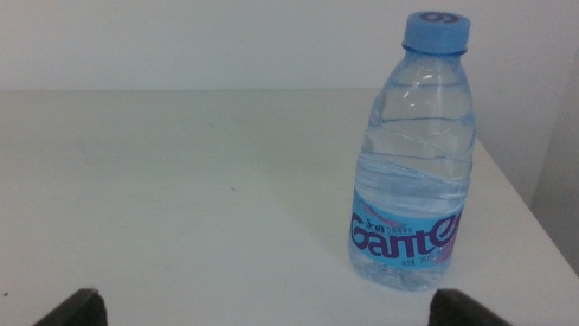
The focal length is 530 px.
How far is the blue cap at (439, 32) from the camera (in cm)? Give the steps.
Actual span ~ 3.0 cm
Endpoints: (406, 28), (468, 37)
Span in pixels = sqrt((468 - 406)**2 + (37 - 28)**2) = 63 px
Distance = focal length * actual span / span in pixels = 530 * 3.0 / 63 = 25.2 cm
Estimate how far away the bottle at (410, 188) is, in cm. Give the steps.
Actual span ~ 16.7 cm
Endpoints: (395, 289), (438, 12)
Span in pixels = sqrt((438 - 395)**2 + (289 - 12)**2) = 280 px
Distance = focal length * actual span / span in pixels = 530 * 16.7 / 280 = 31.6 cm
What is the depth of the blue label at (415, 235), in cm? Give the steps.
Actual span ~ 6.2 cm
Endpoints: (350, 225), (454, 242)
Span in pixels = sqrt((454 - 350)**2 + (242 - 225)**2) = 105 px
Distance = focal length * actual span / span in pixels = 530 * 6.2 / 105 = 31.3 cm
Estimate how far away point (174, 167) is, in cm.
47.9
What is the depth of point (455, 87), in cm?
27.9
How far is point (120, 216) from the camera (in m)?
0.415
